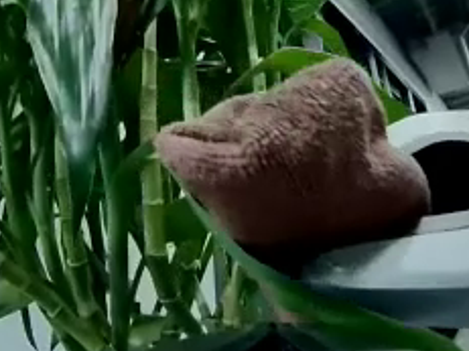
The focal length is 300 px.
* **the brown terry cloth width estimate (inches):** 1.9
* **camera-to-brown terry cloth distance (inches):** 2.6
